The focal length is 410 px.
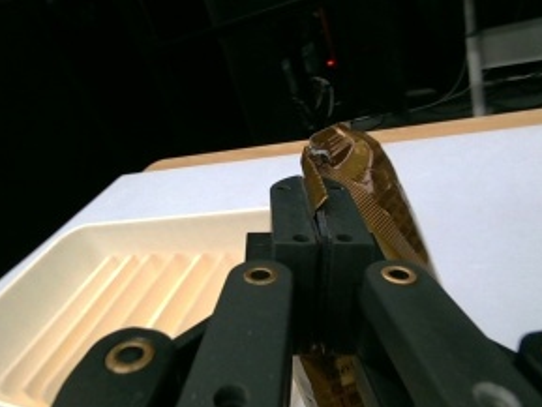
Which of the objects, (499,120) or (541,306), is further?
(499,120)

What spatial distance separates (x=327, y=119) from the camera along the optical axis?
1.978 meters

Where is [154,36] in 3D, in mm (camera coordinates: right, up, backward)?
(-419, 602, -1451)

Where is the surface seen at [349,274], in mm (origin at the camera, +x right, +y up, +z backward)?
(16, -14, -81)

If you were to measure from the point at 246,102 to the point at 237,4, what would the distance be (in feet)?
1.160

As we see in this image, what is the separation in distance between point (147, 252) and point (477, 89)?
155.5cm

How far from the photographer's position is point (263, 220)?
0.273 meters

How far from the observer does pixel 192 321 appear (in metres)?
0.257

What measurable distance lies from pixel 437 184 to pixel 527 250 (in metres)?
0.110

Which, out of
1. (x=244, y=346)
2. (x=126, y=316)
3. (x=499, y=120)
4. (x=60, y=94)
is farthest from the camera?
(x=60, y=94)

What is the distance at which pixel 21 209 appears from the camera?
1136mm

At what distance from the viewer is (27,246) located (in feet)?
3.754

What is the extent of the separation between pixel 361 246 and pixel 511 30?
1.707 m

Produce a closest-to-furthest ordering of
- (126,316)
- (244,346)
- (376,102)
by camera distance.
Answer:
1. (244,346)
2. (126,316)
3. (376,102)

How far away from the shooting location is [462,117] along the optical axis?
1.751 meters

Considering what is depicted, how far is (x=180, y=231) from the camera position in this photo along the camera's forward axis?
1.016ft

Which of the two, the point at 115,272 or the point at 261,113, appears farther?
the point at 261,113

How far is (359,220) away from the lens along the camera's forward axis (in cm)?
8.9

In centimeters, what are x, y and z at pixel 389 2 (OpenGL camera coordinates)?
(43.6, 74.2, -148.5)

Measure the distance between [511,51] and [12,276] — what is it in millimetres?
1664

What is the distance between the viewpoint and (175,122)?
1580 mm

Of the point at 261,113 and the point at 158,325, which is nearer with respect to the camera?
the point at 158,325

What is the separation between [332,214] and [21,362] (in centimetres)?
28.5
